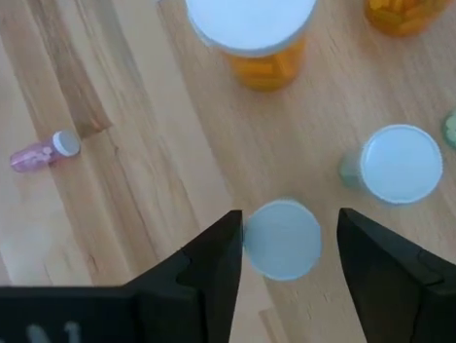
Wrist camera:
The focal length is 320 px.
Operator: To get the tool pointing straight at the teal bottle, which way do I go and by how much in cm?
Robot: Left 0.5 cm; down 0.1 cm
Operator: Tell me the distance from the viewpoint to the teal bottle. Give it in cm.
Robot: 10.1 cm
